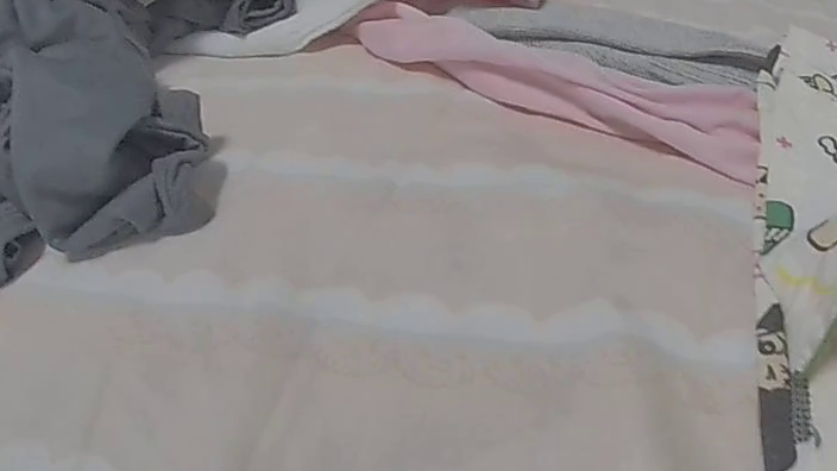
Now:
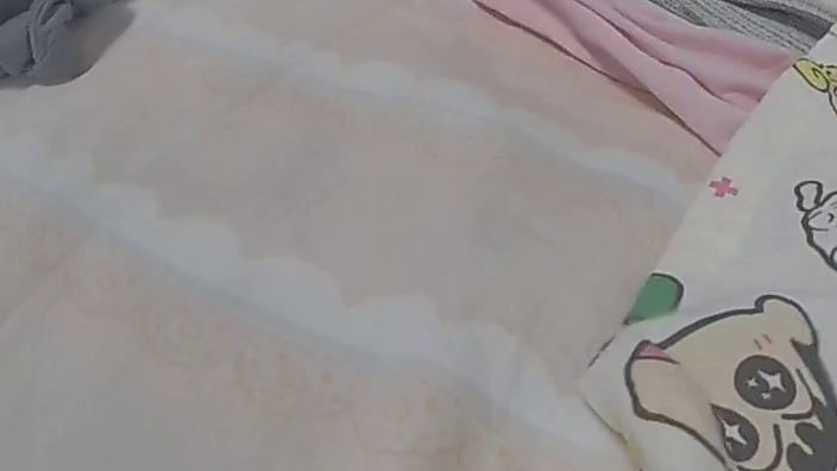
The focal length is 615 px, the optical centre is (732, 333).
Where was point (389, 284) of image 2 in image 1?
[564, 302]
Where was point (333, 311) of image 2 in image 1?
[537, 326]
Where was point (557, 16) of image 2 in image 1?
[572, 100]
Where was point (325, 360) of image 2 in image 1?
[549, 355]
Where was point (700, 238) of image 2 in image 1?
[741, 229]
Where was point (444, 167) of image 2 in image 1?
[555, 223]
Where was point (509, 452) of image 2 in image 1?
[688, 375]
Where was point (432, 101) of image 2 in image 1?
[519, 182]
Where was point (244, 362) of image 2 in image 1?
[494, 370]
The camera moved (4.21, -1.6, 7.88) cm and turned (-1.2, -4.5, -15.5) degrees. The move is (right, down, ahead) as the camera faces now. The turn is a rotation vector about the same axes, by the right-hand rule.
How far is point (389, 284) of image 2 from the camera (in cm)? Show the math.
Match in image 1: (564, 302)
Lens distortion: too large to triangulate
Depth by eye ~ 12.8 cm
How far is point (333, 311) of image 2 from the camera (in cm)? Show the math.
Match in image 1: (537, 326)
Lens distortion: too large to triangulate
Depth by eye ~ 12.0 cm
